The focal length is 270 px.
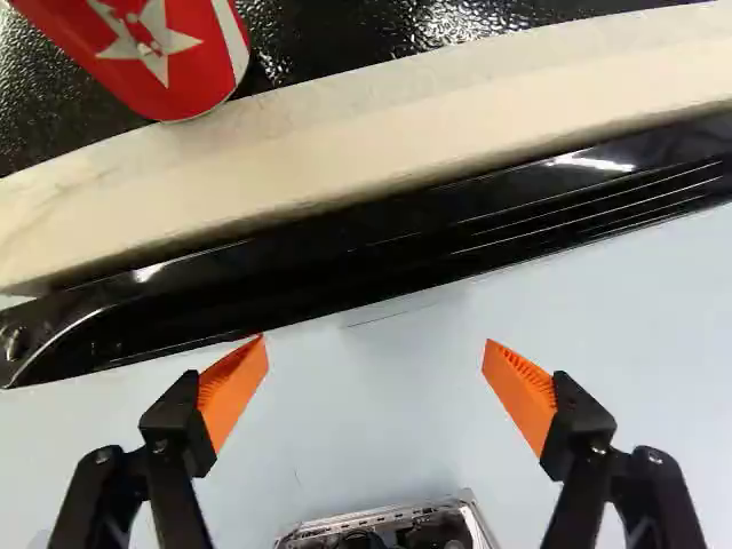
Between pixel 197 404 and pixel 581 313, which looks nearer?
pixel 197 404

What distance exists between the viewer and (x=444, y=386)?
0.86 meters

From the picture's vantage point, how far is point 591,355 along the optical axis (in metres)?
0.87

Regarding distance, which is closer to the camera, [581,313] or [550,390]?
[550,390]

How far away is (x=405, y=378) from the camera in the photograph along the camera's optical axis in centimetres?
86.5

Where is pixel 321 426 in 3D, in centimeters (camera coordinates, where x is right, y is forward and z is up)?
(-17.0, 84.3, -43.0)

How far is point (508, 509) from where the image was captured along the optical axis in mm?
806

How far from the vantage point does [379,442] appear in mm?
838

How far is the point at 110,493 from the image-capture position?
0.09 m

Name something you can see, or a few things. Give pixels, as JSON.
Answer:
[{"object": "pale strip", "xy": [402, 126]}, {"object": "red can", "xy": [160, 52]}]

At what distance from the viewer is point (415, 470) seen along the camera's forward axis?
2.711 feet

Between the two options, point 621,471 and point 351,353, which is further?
point 351,353

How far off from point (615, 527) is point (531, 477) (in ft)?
1.01

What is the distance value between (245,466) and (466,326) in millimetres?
807

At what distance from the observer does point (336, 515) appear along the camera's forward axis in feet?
2.62

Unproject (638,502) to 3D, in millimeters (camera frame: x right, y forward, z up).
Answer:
(95, 95, -79)

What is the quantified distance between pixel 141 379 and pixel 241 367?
3.376 ft

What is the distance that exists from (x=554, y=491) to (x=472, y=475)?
0.830 feet
